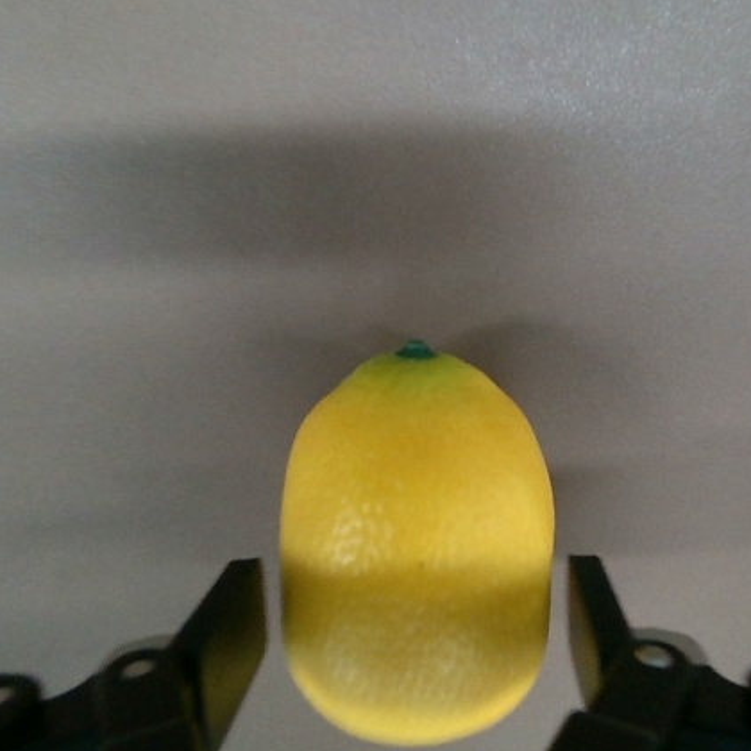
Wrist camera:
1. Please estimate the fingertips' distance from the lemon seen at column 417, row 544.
About 4.6 cm.
